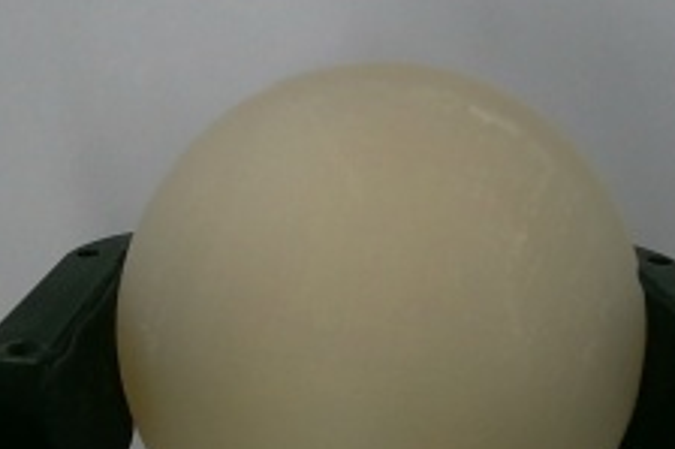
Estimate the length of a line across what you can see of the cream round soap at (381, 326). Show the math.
Real size ≈ 6.2 cm
Edge pixels: (119, 326), (643, 326)
Size in the image = 643 - 119 = 524 px
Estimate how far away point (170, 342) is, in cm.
7.5
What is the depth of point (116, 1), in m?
0.114
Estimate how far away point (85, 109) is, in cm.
11.3
